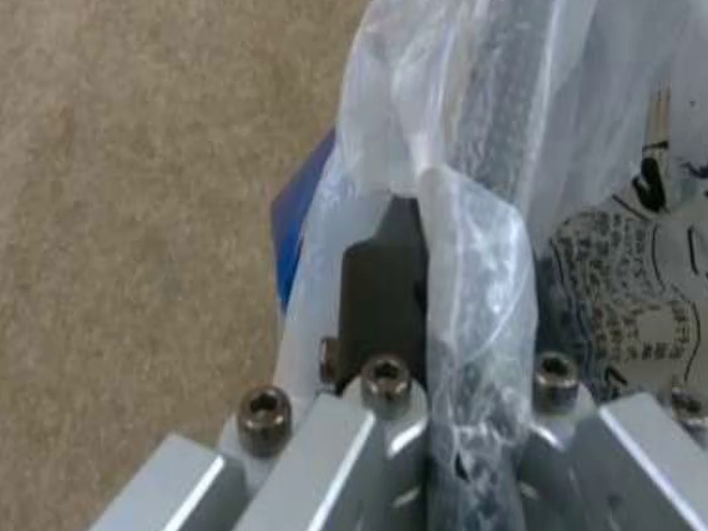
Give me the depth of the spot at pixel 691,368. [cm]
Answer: 25.3cm
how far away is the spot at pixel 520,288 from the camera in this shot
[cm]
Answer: 10.2cm
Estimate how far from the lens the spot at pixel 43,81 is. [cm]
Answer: 36.9cm
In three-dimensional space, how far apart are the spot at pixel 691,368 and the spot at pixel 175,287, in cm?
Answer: 27.4cm
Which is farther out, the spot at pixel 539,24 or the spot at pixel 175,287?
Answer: The spot at pixel 175,287
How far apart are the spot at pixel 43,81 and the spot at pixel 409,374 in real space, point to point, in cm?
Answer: 35.0cm
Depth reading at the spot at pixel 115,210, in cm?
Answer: 36.4cm
